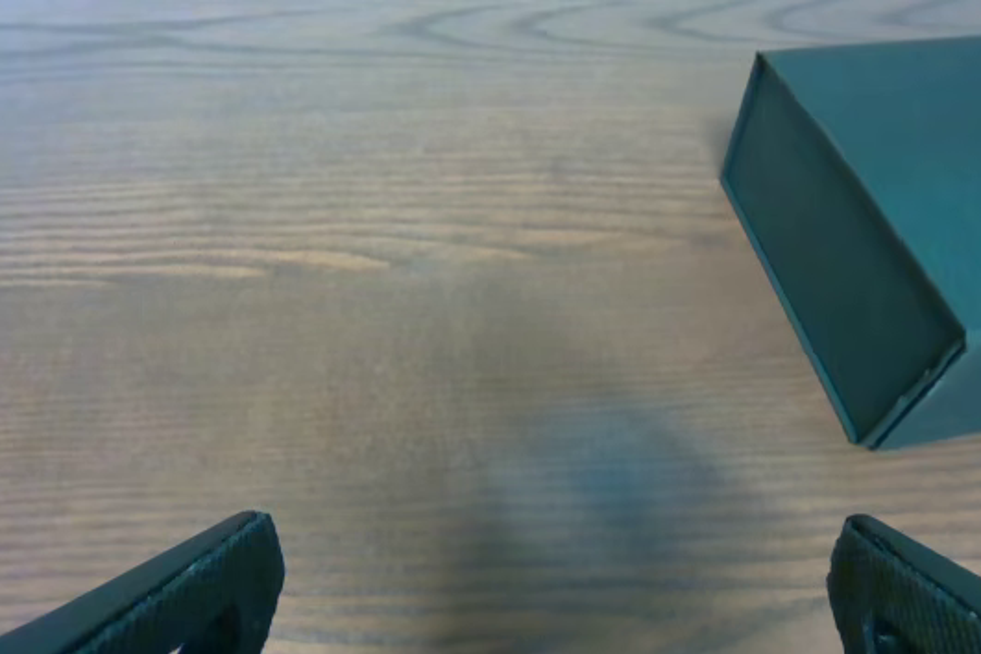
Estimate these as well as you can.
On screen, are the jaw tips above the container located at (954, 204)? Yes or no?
no
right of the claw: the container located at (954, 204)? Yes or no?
yes
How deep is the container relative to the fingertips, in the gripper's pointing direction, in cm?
around 15.0cm
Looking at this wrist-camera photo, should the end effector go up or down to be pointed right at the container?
up
